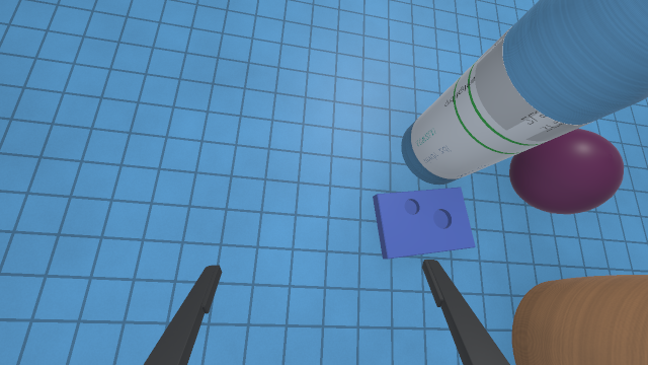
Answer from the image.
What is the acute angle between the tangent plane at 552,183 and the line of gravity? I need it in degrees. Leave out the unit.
25
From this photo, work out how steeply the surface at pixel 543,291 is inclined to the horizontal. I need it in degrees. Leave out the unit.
80
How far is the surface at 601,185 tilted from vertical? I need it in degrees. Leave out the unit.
55
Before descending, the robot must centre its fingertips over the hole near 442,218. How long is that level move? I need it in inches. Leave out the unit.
3.4
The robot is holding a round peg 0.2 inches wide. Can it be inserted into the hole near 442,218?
Yep
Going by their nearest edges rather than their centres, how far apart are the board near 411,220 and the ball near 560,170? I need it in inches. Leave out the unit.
1.4
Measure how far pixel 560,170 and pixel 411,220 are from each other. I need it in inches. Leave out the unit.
3.5
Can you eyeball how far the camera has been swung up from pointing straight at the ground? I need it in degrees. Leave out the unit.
18
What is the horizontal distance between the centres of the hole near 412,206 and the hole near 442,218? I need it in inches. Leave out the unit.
0.9
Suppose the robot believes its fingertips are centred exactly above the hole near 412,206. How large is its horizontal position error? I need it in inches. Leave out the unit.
2.8
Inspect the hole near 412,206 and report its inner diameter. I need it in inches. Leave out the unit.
0.4
